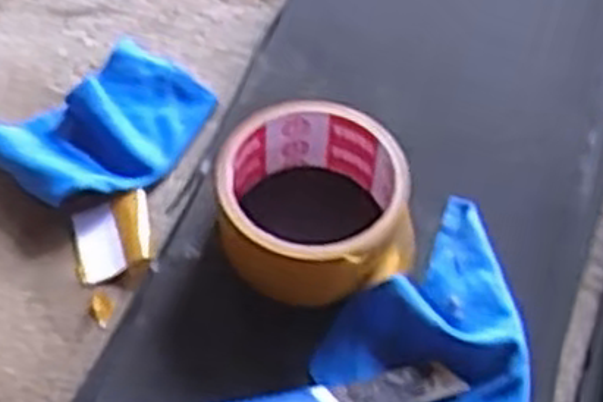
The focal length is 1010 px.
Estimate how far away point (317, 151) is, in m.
0.449
